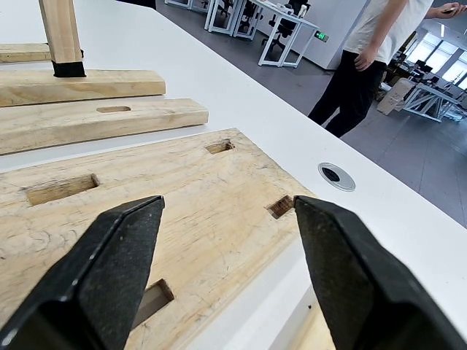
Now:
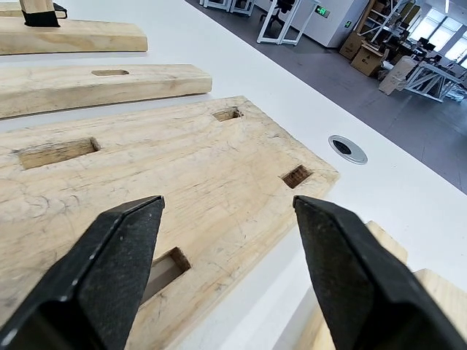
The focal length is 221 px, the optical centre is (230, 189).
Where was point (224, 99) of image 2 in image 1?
[217, 132]
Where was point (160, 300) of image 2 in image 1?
[144, 330]
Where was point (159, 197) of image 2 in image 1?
on the gripper
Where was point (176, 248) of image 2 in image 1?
[162, 279]
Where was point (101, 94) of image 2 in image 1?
[104, 129]
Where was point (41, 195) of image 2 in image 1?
[44, 230]
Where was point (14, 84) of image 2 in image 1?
[25, 122]
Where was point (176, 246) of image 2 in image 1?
[162, 278]
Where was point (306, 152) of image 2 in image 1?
[292, 183]
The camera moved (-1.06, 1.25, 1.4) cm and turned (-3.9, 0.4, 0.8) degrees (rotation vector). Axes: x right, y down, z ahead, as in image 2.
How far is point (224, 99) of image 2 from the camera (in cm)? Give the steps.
Match in image 1: (217, 132)
Lens distortion: small
With the camera's turn undone = (217, 132) rotated by (3.9, -0.4, -0.8) degrees = (214, 116)
Parallax in y = 116 - 99 = 17 px
Pixels from centre = 116 - 189 = -73 px
Depth = (focal length * move down - pixels from centre * move ahead) / parallax = (221 * 1.25 - (-73) * 1.4) / 17 = (276.25 - (-102.2)) / 17 = 378.45 / 17 = 22.3 cm
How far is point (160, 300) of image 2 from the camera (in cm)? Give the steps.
Match in image 1: (144, 330)
Lens distortion: small
With the camera's turn undone = (144, 330) rotated by (3.9, -0.4, -0.8) degrees = (147, 311)
Parallax in x = 147 - 160 = -13 px
Pixels from centre = 147 - 230 = -83 px
Depth = (focal length * move right - pixels from centre * move ahead) / parallax = (221 * (-1.06) - (-83) * 1.4) / (-13) = (-234.26 - (-116.2)) / (-13) = -118.06 / (-13) = 9.1 cm
